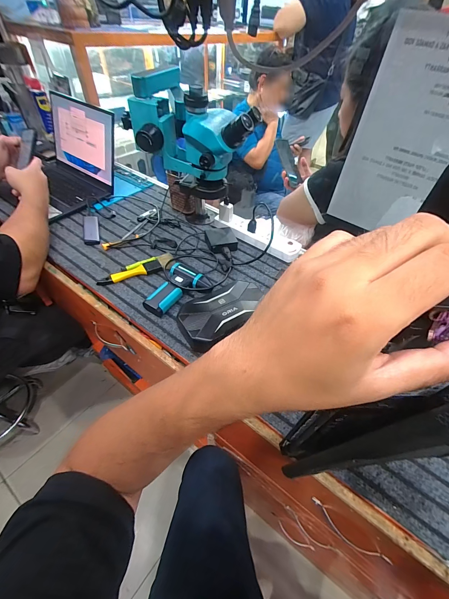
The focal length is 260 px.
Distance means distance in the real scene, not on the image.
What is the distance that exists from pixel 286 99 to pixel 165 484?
226.1 centimetres

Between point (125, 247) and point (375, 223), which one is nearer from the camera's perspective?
point (375, 223)

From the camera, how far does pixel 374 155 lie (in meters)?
0.507

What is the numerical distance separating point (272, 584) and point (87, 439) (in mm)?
1024

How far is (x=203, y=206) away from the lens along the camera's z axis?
0.816m

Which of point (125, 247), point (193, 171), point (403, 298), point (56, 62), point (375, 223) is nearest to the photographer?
point (403, 298)

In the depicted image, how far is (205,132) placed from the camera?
1.775 ft

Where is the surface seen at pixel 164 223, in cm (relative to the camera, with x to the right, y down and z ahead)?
(-17.5, -22.5, 79.3)

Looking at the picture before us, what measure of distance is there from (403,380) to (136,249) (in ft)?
2.290

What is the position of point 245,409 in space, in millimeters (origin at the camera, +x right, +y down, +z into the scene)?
(12, 66, 156)

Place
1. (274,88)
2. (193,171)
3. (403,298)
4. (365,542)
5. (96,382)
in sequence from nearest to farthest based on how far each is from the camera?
(403,298)
(365,542)
(193,171)
(96,382)
(274,88)

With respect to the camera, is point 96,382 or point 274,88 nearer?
point 96,382

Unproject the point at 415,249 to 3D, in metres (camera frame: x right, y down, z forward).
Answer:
(0.084, -0.022, 0.113)

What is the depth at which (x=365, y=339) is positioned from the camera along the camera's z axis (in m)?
0.109

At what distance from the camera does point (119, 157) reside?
1.221m

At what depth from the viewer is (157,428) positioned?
0.200 m

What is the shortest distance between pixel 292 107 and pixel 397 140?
5.545 ft

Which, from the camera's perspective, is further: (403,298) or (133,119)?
(133,119)

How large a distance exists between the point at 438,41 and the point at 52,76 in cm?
116.3

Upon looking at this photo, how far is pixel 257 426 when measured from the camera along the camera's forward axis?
431 millimetres

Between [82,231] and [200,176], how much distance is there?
0.373 meters

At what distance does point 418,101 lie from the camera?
0.427 metres

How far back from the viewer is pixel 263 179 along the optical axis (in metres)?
1.589
